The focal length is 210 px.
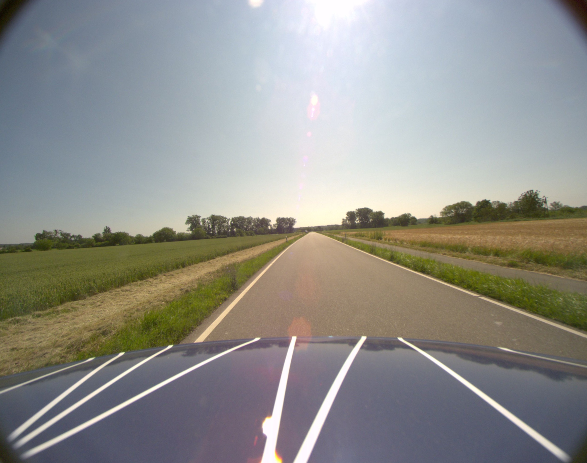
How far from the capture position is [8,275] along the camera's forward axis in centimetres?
1518

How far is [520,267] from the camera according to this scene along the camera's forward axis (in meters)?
8.08

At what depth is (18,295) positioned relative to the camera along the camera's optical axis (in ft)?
24.9

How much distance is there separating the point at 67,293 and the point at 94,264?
13.2 metres

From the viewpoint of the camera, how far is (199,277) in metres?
10.9

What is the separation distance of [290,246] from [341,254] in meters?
8.14

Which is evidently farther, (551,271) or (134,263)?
(134,263)

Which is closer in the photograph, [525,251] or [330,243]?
[525,251]

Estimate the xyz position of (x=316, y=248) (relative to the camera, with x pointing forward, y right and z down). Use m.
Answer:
(18.10, 1.91, 1.28)

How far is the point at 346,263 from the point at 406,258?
2696mm

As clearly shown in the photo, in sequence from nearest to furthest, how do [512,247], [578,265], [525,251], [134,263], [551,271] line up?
[578,265] → [551,271] → [525,251] → [512,247] → [134,263]

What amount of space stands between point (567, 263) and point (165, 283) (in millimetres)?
16388

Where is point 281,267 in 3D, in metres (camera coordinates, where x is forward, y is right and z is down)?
(9.58, -0.61, 1.54)

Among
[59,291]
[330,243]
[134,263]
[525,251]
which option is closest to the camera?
[59,291]

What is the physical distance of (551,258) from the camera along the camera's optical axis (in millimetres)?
7891

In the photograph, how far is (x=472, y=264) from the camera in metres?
9.47

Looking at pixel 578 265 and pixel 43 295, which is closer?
pixel 578 265

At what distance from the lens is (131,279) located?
1092 cm

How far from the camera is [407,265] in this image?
841 cm

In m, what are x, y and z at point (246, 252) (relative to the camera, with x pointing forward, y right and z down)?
(24.48, -5.71, 2.18)

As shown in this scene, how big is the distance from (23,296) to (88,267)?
12.0 meters

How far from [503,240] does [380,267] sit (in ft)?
36.2

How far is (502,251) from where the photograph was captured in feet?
32.7
